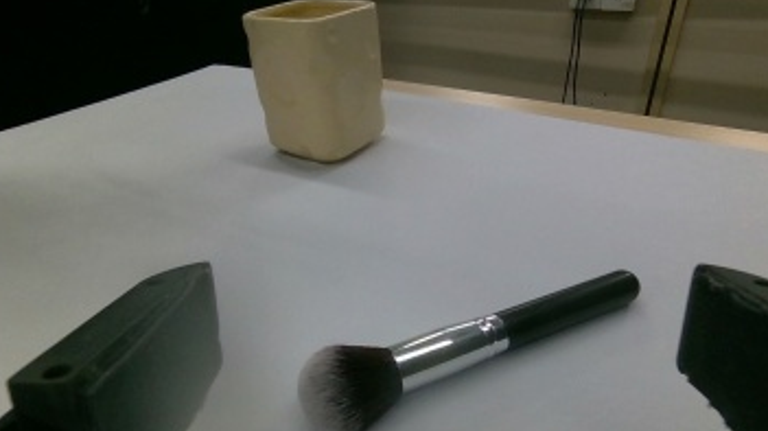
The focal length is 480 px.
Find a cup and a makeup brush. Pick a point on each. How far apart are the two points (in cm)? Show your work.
Cup: at (313, 36), depth: about 31.9 cm
Makeup brush: at (355, 379), depth: about 17.7 cm
Difference across the image: about 19.6 cm
Depth difference = 31.9 - 17.7 = 14.2 cm
Total distance = sqrt(difference across the image^2 + depth difference^2) = sqrt(19.6^2 + 14.2^2) = 24.2 cm
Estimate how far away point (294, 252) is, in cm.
28.4
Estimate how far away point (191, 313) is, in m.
0.078
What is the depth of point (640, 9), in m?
1.272
